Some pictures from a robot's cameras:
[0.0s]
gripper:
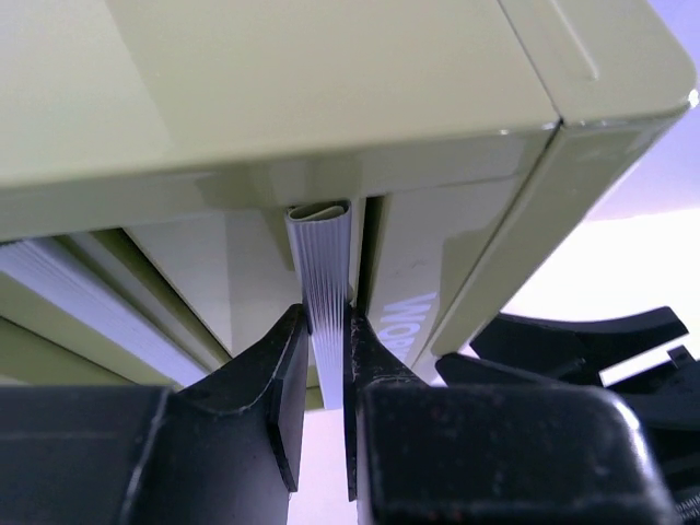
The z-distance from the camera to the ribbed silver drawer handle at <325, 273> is 11 cm.
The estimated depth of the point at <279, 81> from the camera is 8 cm.
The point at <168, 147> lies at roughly 7 cm from the camera.
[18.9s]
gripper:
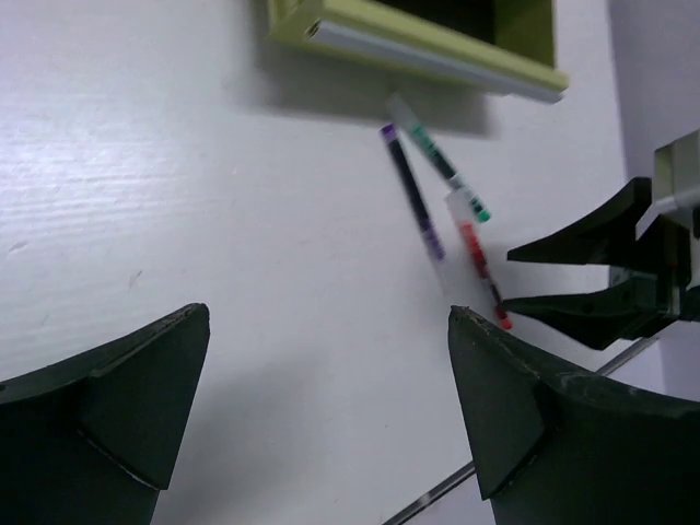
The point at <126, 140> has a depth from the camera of 21 cm.
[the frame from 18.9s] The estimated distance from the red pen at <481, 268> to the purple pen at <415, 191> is 10 cm.
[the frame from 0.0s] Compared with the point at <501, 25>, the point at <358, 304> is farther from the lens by 7 cm.
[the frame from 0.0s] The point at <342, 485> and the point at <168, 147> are 62 cm apart.
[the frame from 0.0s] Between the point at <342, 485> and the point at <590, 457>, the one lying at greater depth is the point at <342, 485>.
